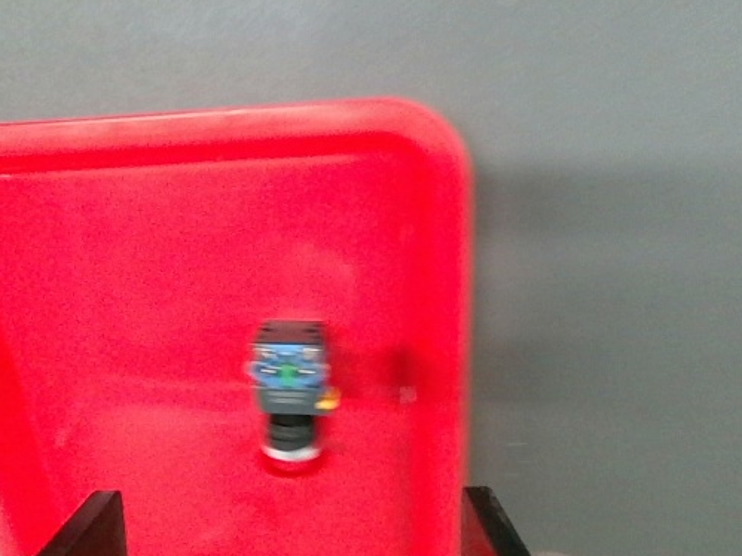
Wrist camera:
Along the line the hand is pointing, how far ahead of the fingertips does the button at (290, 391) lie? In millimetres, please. roughly 118 millimetres
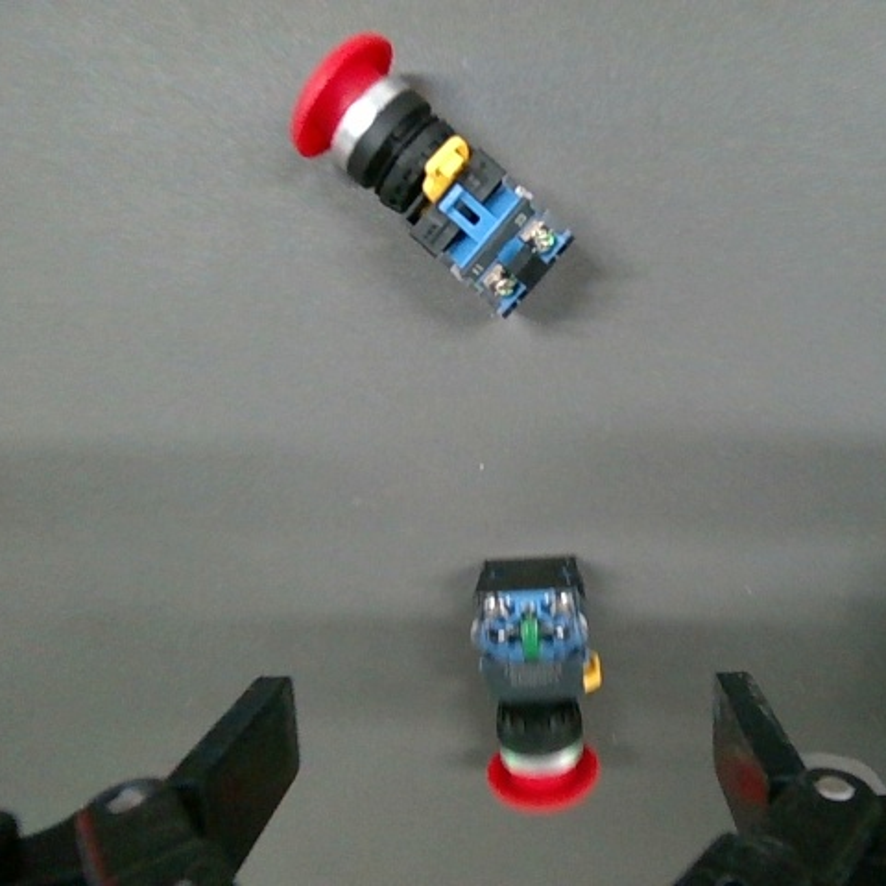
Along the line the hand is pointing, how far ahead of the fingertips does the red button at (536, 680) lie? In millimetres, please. roughly 61 millimetres
